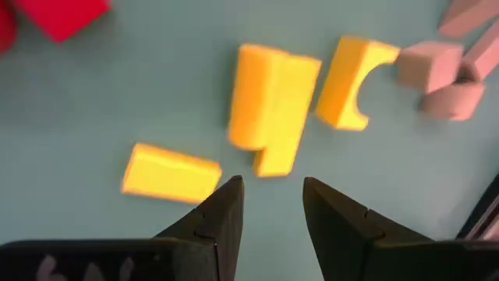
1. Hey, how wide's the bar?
approx. 3.3 cm
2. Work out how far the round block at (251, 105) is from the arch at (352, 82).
approx. 7.1 cm
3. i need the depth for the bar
approx. 16.7 cm
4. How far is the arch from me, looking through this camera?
approx. 16.6 cm
